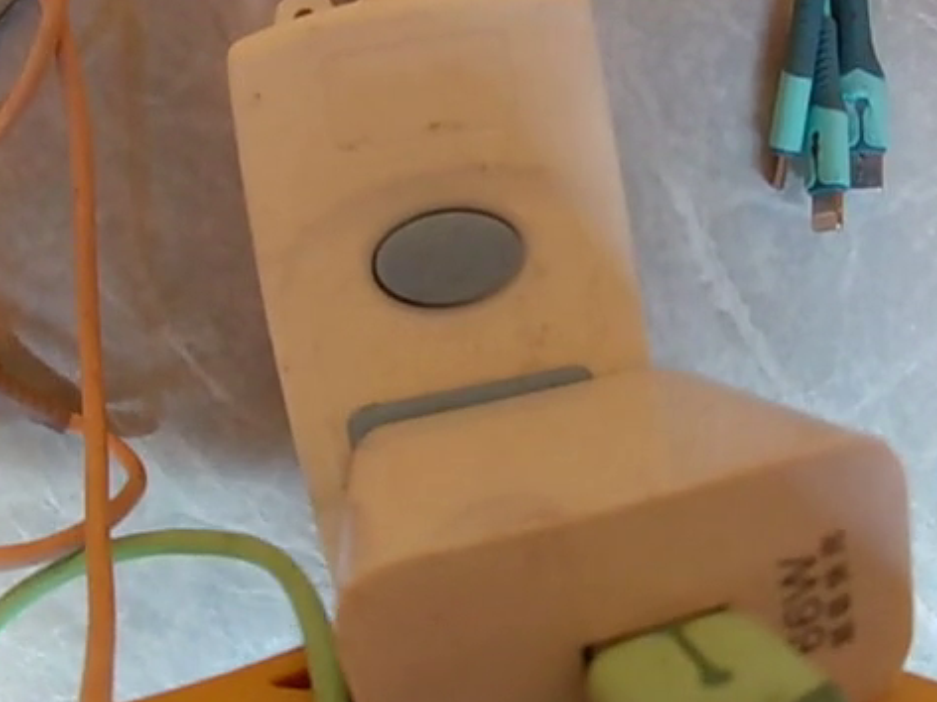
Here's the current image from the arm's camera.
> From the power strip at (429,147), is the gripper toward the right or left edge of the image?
Right
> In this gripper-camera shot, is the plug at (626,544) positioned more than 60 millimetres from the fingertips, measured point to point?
No
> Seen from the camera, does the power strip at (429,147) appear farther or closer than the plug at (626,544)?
Farther
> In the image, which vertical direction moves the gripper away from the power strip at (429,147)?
Down
